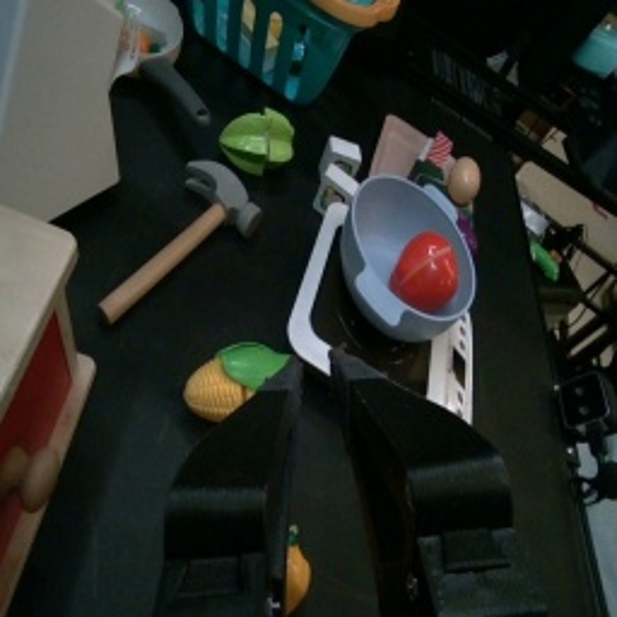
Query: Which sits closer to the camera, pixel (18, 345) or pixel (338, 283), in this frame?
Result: Pixel (18, 345) is closer.
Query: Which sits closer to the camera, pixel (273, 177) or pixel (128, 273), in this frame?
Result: Pixel (128, 273) is closer.
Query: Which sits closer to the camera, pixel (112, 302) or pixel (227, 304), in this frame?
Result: Pixel (112, 302) is closer.
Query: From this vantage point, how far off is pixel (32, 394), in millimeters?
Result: Its depth is about 185 mm.
